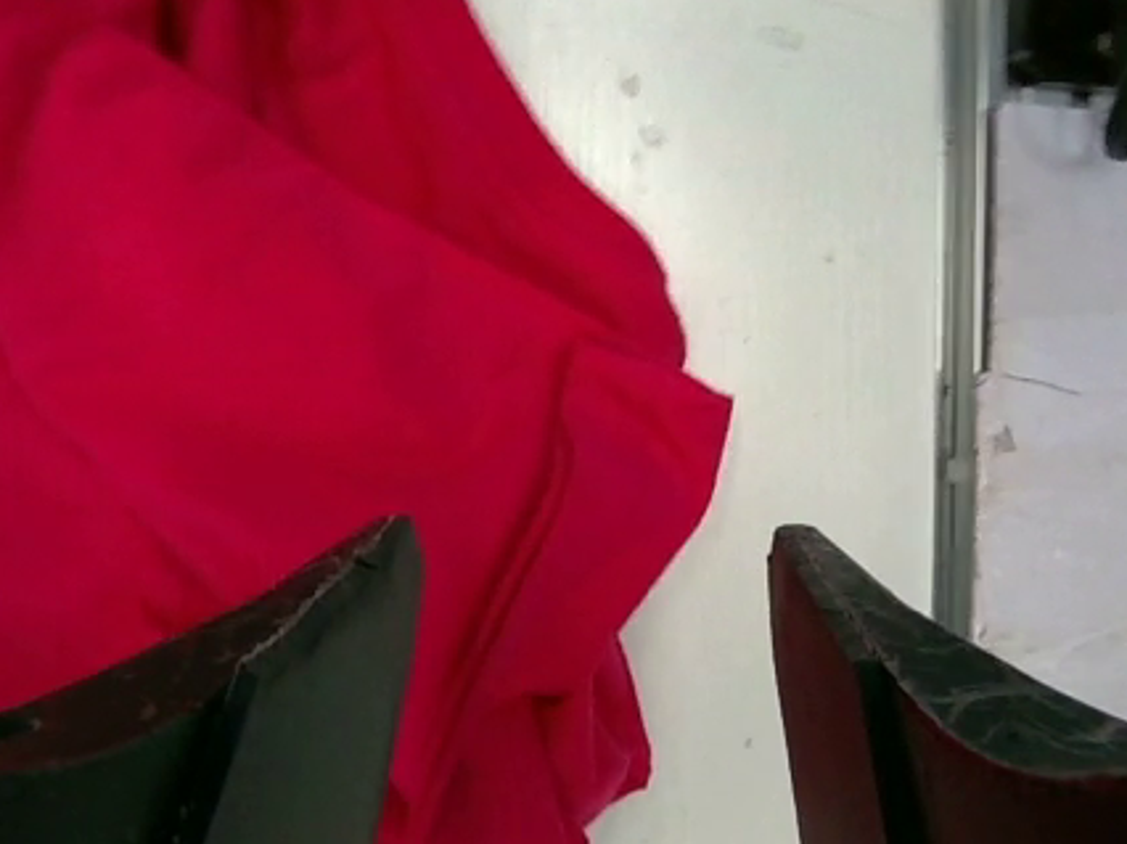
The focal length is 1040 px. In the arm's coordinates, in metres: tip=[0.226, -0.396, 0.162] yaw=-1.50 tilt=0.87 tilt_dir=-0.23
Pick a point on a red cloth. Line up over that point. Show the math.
Red cloth: at (205, 263)
Going straight down, the gripper lands at: (462, 473)
Error right in the image ≈ -0.057 m
Error up in the image ≈ 0.048 m
Image right, in the arm's axes = (cos(yaw), sin(yaw)) = (cos(-1.50), sin(-1.50)) = (0.071, -0.997)
Image up, in the arm's axes = (-sin(yaw), cos(yaw)) = (0.997, 0.071)
Move = error right * image right + error up * image up = -0.057 * (0.071, -0.997) + 0.048 * (0.997, 0.071) = (0.044, 0.060) m
Target = tip + move = (0.226, -0.396) + (0.044, 0.060) = (0.270, -0.336) m
Length of the move = sqrt(0.044^2 + 0.060^2) = 0.074 m
Already lined up (within 0.02 m)? 0.074 >= 0.02, so no
